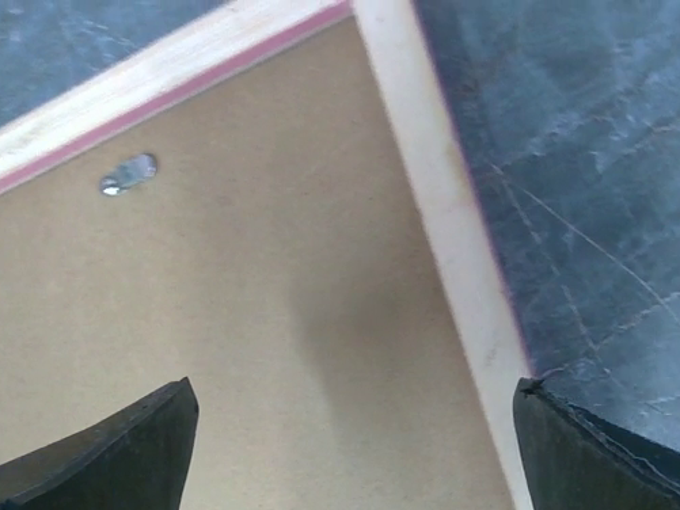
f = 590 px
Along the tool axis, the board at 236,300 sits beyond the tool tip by 0.054 m.
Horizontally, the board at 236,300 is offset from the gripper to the left.
